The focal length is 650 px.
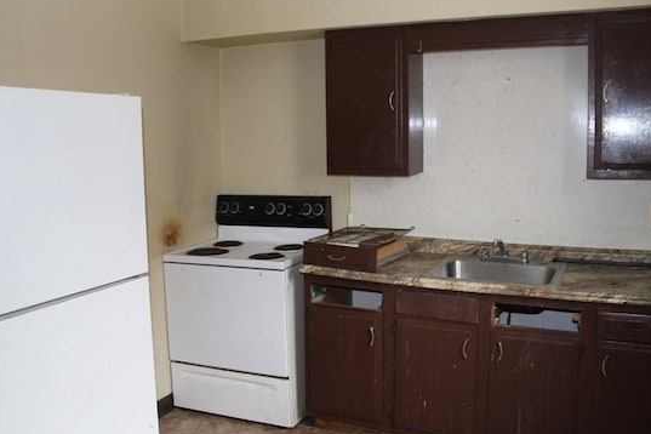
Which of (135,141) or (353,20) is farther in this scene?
(353,20)

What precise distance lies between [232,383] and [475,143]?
5.96 ft

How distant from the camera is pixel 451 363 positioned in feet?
9.70

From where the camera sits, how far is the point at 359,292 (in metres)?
3.70

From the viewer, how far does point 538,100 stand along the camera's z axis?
326 cm

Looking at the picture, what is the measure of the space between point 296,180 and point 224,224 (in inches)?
21.0

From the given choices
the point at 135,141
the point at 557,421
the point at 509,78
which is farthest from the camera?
the point at 509,78

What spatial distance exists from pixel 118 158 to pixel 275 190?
86.2 inches

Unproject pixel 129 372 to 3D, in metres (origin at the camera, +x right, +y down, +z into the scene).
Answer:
(-0.54, 0.43, 1.80)

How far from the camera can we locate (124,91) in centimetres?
322

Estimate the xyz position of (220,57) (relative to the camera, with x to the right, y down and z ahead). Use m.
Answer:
(-0.64, -0.97, 3.95)

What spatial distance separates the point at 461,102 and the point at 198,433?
2207 mm

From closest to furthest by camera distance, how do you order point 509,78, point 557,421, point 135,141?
point 135,141, point 557,421, point 509,78

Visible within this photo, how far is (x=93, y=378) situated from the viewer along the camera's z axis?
1696mm

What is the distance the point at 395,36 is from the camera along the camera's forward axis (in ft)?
10.5

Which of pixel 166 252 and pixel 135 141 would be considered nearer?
pixel 135 141

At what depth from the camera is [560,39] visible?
2.96 meters

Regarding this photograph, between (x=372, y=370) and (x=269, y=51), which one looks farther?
(x=269, y=51)

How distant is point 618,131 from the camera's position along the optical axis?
285cm

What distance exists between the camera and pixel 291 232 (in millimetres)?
3839

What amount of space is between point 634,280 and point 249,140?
7.49 ft

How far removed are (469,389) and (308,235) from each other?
134 cm

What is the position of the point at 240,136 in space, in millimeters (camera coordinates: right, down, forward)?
(-519, -494, 3977)
